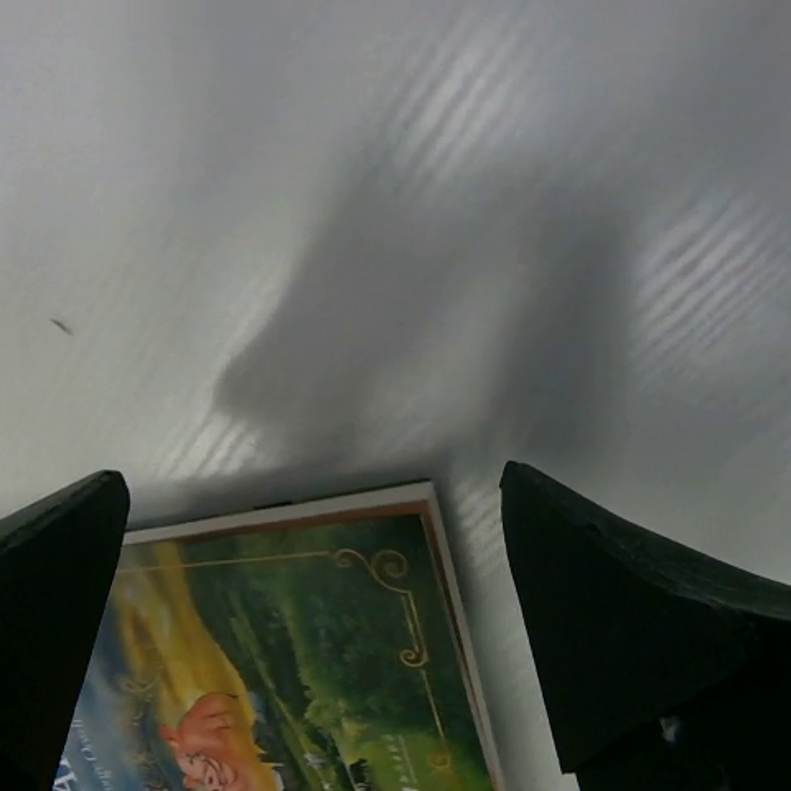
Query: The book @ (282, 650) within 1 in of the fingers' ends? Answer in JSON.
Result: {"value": false}
